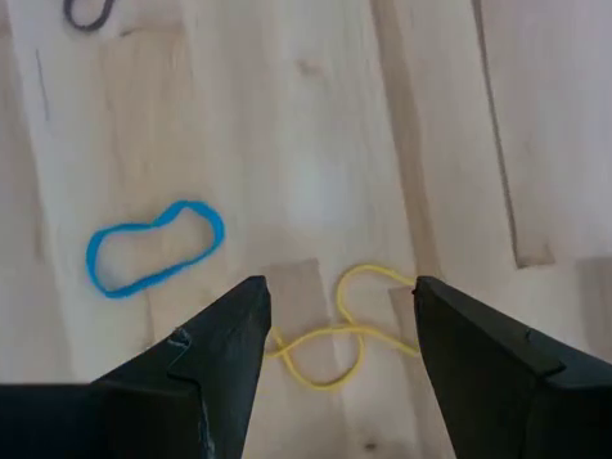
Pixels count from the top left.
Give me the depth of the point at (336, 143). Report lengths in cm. 19.2 centimetres
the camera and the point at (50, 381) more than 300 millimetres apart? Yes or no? no
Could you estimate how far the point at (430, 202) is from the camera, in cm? 18.8 centimetres
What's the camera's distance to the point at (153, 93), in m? 0.202 metres
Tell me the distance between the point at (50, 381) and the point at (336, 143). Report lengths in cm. 19.1 centimetres
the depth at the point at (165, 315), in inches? 8.2 inches
